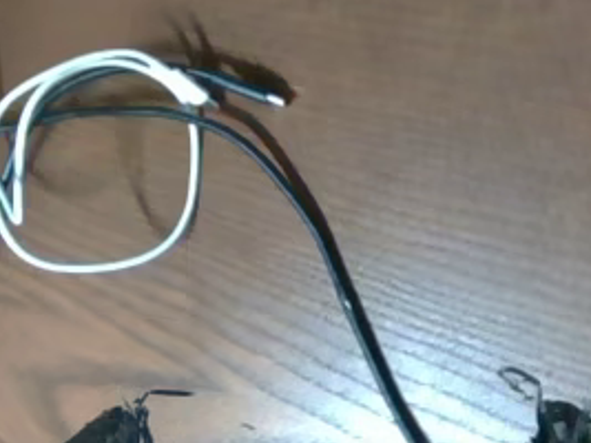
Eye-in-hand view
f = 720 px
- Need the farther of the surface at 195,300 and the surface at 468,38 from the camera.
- The surface at 195,300.
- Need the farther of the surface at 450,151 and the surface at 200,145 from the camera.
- The surface at 200,145.
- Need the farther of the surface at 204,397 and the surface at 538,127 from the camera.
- The surface at 204,397.
